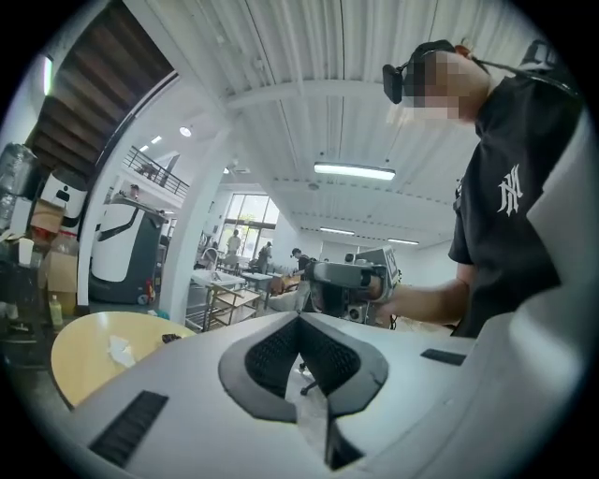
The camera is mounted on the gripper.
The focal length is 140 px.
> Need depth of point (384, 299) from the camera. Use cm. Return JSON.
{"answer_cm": 21.6}
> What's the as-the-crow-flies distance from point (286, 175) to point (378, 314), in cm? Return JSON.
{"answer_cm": 299.2}
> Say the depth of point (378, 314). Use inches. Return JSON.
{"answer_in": 9.1}
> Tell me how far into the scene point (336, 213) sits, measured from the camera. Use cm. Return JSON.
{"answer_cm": 422.0}
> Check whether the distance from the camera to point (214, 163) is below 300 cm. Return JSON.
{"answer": true}
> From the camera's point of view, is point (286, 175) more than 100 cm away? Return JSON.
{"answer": true}
